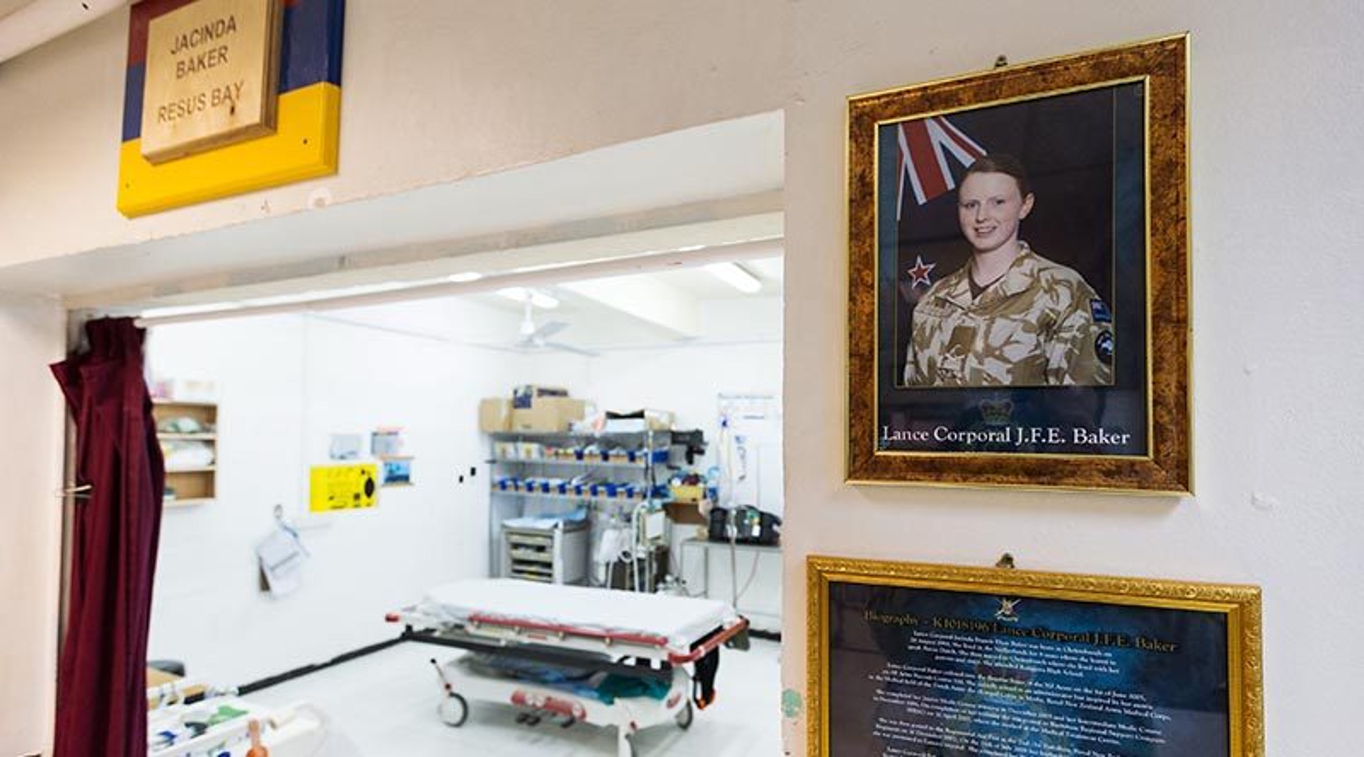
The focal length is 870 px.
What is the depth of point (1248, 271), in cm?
122.0
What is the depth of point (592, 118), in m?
1.45
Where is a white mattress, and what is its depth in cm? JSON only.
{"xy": [578, 609], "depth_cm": 407.1}
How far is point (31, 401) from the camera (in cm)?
222.1
